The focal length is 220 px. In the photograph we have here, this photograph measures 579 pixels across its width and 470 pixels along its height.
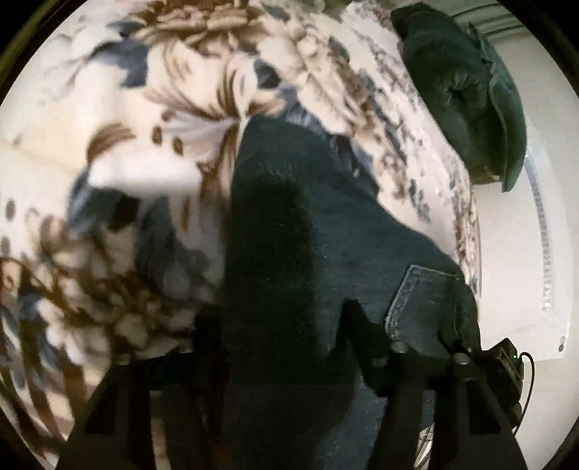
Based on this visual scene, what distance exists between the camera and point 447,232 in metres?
0.354

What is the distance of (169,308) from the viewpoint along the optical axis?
98 millimetres

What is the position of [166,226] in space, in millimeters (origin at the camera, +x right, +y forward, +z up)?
(-66, 103, 9)

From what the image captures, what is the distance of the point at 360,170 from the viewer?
201 millimetres

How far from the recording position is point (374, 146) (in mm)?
224

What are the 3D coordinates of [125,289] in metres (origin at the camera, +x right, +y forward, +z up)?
(-0.084, 0.086, -0.023)

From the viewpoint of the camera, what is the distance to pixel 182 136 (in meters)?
0.110

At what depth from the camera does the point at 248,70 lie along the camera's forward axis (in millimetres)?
139

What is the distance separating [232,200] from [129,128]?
0.082 m

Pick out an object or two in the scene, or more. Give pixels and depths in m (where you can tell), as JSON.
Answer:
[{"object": "floral blanket", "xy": [145, 145], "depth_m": 0.096}, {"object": "dark jeans", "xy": [308, 235]}]

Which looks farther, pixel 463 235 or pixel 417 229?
pixel 463 235

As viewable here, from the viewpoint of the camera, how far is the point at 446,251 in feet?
1.110

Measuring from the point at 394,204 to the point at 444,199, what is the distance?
0.245 m

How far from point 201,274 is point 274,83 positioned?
164mm

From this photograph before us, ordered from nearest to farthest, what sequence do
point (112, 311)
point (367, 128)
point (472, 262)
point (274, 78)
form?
point (112, 311), point (274, 78), point (367, 128), point (472, 262)

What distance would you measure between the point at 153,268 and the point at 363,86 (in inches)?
12.73

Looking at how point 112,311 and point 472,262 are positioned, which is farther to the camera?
point 472,262

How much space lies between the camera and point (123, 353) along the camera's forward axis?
0.079m
